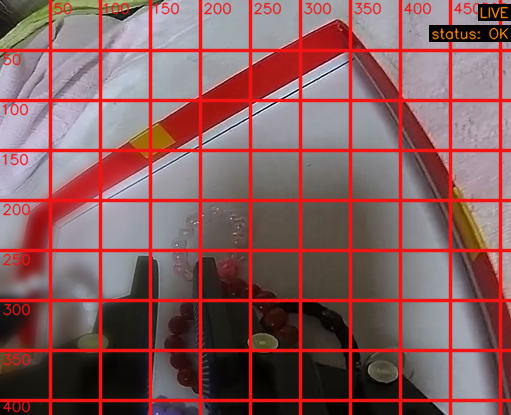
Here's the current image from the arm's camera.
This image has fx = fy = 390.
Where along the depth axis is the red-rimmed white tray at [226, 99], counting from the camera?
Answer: 0.221 m.
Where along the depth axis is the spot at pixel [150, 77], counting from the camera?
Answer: 0.344 m.
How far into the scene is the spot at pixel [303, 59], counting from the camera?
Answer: 0.205 m.
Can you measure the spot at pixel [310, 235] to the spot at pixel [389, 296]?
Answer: 0.048 m.
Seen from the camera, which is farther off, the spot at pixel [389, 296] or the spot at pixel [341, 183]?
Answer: The spot at pixel [341, 183].
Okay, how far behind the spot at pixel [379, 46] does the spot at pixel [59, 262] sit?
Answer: 0.054 m.
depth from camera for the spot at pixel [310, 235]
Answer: 0.177 m.
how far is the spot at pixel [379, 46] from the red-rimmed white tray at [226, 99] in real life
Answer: 0.098 m.
